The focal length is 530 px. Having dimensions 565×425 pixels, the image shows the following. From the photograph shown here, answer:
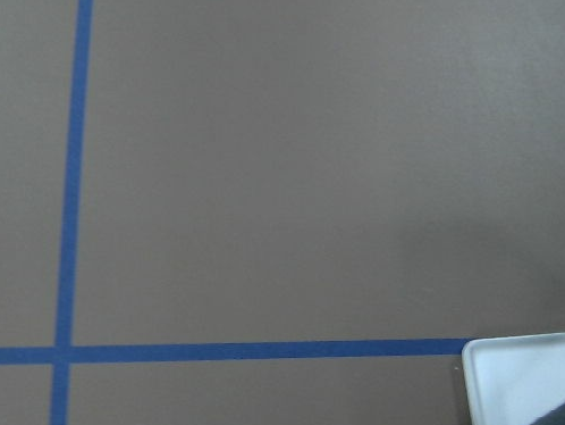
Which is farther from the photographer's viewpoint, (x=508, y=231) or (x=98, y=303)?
(x=508, y=231)

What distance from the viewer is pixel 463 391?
0.332 metres

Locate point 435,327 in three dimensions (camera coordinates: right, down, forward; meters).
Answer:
(0.099, 0.075, 0.341)

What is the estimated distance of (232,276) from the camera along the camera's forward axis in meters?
0.338

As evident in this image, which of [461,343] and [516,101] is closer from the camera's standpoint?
[461,343]

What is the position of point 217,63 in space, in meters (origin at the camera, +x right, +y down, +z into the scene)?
(-0.046, -0.106, 0.377)

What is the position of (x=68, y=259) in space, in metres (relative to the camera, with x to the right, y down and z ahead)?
(-0.135, 0.030, 0.332)

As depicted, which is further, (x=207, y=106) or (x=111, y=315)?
(x=207, y=106)

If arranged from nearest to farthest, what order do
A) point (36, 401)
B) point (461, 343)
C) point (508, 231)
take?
point (36, 401) → point (461, 343) → point (508, 231)

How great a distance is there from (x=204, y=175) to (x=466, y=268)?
0.612 ft

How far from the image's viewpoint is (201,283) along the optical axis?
0.335m

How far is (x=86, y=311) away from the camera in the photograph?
32.5 cm

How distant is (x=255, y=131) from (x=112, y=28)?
0.413ft

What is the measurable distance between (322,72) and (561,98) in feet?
0.587

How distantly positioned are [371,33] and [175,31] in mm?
143

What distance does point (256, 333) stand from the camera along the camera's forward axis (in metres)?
0.331

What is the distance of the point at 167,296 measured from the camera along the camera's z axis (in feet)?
1.088

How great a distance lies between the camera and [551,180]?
1.236 ft

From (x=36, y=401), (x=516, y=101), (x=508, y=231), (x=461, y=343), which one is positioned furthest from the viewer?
(x=516, y=101)

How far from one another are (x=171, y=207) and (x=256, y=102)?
0.095 m

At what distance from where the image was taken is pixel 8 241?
33.1cm

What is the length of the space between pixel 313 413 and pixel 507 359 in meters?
0.130

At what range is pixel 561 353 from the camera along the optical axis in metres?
0.342
